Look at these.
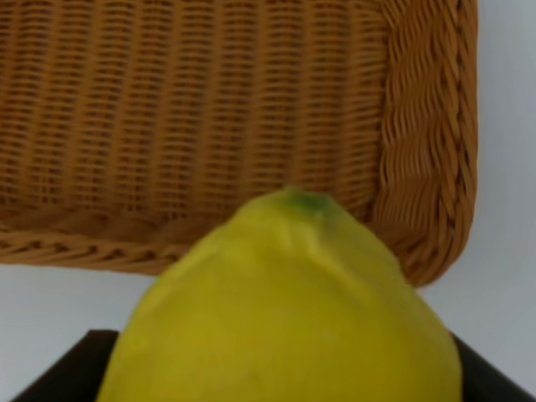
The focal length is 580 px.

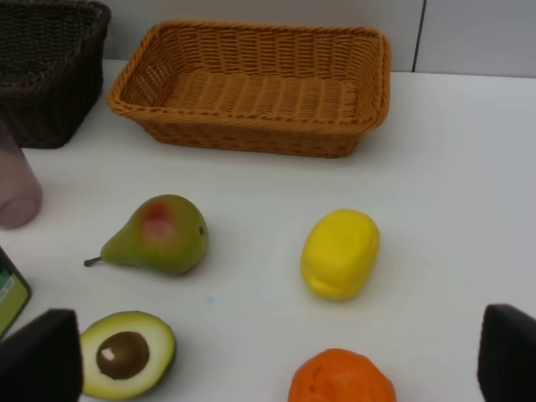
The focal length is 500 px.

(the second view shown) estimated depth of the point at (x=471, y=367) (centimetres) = 39.0
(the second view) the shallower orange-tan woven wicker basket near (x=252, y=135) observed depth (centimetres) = 53.4
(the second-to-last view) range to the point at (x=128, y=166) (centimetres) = 31.1
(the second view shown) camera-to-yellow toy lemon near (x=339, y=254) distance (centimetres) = 40.3
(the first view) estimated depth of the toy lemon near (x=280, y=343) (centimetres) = 8.4
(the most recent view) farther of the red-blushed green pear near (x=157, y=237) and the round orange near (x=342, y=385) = red-blushed green pear
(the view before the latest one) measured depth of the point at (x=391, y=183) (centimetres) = 28.6
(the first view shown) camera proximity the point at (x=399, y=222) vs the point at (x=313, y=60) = point at (x=399, y=222)
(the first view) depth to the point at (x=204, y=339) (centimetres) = 8.5
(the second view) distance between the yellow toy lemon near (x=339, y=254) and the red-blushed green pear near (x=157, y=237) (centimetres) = 15.2
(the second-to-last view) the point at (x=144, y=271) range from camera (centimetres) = 24.4
